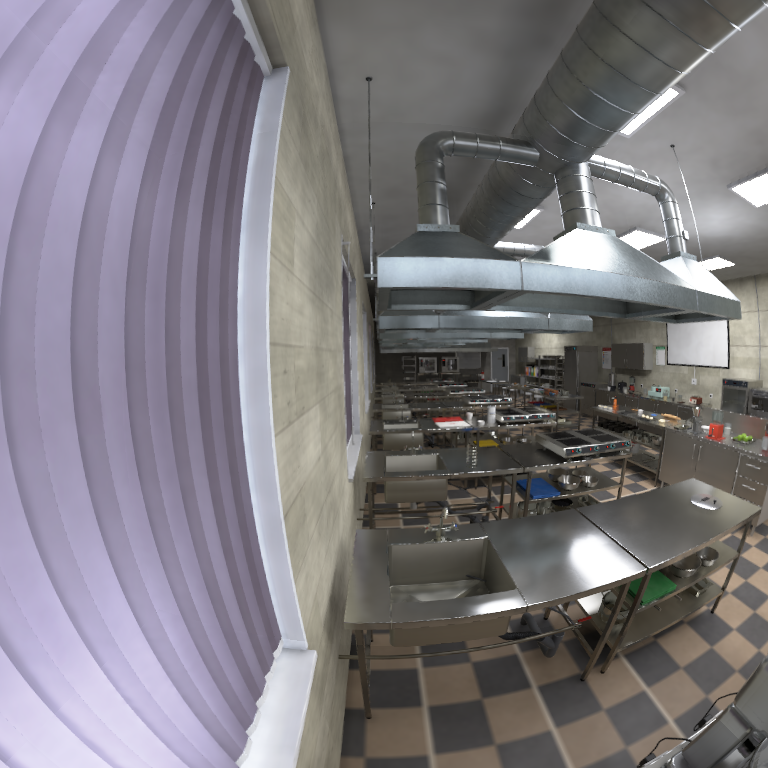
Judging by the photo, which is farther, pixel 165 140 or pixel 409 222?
pixel 409 222

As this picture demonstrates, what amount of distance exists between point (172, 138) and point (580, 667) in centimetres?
258.6

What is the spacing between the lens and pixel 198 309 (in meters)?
0.47

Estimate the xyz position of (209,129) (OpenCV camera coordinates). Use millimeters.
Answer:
(-302, -441, 402)

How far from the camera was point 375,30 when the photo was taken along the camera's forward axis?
33.65 inches

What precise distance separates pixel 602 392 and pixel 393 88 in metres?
8.37

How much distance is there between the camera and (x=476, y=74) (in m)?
1.12

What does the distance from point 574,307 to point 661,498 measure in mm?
1363

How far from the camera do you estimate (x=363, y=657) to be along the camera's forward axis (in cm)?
100.5

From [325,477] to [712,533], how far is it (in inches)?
78.90

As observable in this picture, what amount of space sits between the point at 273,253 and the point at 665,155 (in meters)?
2.69

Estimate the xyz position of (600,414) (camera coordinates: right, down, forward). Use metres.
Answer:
(5.617, 0.791, 7.368)

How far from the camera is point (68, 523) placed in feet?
0.61

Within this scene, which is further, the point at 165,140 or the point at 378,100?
the point at 378,100

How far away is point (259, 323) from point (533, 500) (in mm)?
2659

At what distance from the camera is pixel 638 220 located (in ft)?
8.22

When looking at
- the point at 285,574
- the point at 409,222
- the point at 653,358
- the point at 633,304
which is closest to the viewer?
the point at 285,574

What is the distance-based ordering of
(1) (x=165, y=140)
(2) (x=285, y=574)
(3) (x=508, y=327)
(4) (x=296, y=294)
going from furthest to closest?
1. (3) (x=508, y=327)
2. (4) (x=296, y=294)
3. (2) (x=285, y=574)
4. (1) (x=165, y=140)

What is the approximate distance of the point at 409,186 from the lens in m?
2.48

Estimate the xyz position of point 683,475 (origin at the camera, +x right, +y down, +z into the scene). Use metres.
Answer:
(3.605, 1.101, 2.754)

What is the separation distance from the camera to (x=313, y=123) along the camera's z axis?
966mm

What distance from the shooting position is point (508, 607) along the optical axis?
96.0 cm
